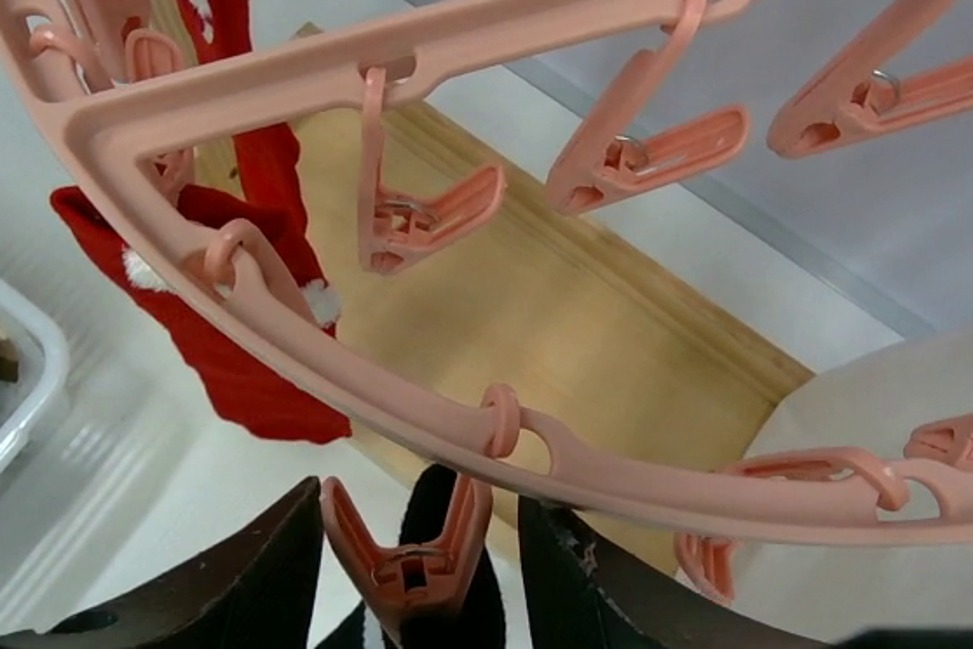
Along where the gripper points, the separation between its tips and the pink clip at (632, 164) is 8.8 cm.
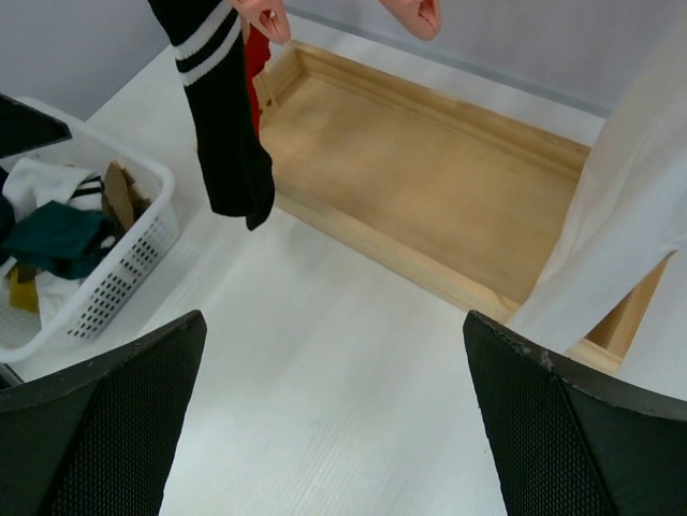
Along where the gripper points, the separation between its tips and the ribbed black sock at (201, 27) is 17.4 cm.
